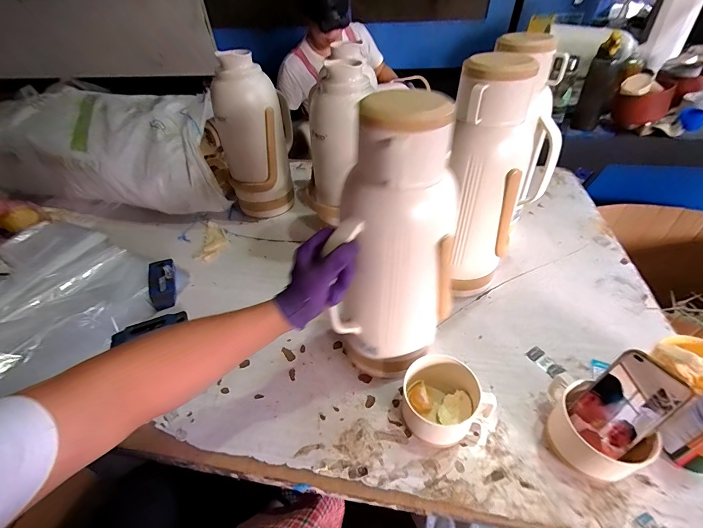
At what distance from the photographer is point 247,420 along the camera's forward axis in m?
0.535

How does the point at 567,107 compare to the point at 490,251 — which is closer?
the point at 490,251

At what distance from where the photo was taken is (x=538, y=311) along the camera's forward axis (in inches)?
26.65

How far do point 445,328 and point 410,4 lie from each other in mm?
1468

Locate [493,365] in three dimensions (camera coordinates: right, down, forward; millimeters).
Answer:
(249, 178, 595)

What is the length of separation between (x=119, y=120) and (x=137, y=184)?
19.6cm

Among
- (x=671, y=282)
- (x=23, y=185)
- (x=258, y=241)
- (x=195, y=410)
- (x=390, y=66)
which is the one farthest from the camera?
(x=390, y=66)

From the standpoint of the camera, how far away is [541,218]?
2.909 feet

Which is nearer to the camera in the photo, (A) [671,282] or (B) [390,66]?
(A) [671,282]

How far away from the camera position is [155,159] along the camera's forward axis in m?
0.848

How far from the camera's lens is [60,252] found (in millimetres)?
828

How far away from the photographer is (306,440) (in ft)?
1.669

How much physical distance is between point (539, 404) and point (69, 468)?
600mm

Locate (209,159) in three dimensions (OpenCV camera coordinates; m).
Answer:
(-0.429, -0.313, 1.027)

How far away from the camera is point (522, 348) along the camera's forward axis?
61.8 cm

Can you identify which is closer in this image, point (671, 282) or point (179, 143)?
point (179, 143)

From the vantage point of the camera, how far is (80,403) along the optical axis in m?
0.326

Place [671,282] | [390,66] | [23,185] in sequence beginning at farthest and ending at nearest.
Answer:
[390,66] > [671,282] > [23,185]

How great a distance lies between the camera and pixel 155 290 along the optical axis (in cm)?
71.3

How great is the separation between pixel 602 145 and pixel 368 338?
1036 millimetres

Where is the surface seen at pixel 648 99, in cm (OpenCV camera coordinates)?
(86.6, -47.9, 99.3)

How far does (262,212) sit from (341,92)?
1.380ft

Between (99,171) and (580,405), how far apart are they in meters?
1.187
